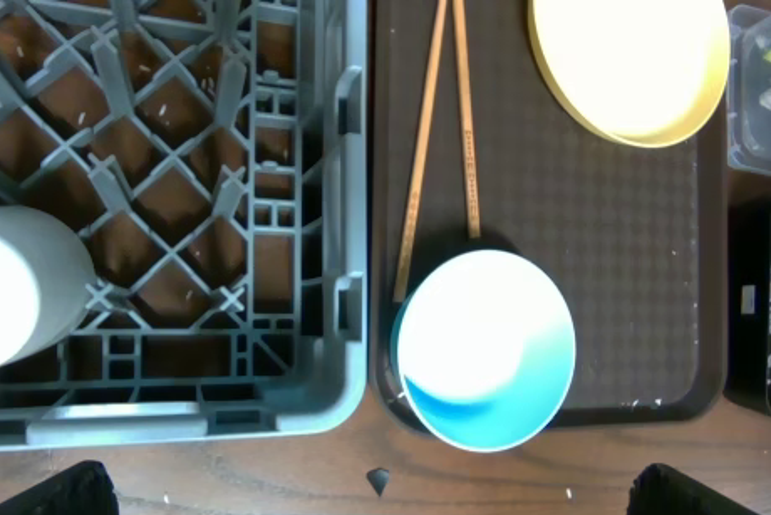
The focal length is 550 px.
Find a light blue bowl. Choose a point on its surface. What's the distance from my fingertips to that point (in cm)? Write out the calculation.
Where the fingertips would meet: pixel (360, 495), depth ≈ 9.5 cm
Light blue bowl: pixel (483, 332), depth ≈ 36.4 cm
Forward = object depth - fingertip depth = 36.4 - 9.5 = 26.9 cm
Right of the fingertips ≈ 7.9 cm
Down from the fingertips ≈ -1.3 cm
Total distance = √(forward² + right² + down²) = √(26.9² + 7.9² + (-1.3)²) = 28.1 cm
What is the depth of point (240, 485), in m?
0.323
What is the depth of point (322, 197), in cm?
29.0
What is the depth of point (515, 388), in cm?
35.9
